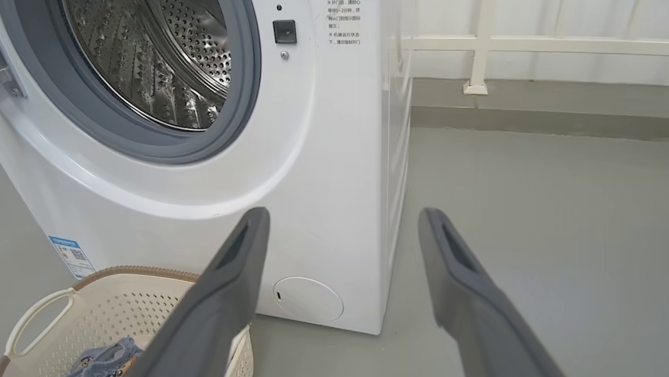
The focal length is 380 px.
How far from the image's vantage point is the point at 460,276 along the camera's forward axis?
0.079 metres

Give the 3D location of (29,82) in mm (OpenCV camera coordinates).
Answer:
(-383, -132, 453)

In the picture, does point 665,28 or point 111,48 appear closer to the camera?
point 111,48

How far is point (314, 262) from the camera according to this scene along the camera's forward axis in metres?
0.496

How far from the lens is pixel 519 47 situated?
1.020 metres

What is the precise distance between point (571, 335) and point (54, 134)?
779 mm

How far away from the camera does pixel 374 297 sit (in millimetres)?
507

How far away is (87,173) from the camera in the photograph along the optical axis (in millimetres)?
522

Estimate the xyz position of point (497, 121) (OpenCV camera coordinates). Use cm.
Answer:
(46.4, -19.1, 108.1)

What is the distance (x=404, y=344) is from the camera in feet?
1.880

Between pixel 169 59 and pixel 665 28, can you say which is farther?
pixel 665 28

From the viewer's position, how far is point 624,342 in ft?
1.810

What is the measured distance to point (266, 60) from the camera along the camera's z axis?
362 millimetres

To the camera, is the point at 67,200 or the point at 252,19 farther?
the point at 67,200

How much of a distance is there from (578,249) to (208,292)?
0.792 metres

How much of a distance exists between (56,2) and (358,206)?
17.96 inches

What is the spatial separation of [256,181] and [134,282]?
267mm
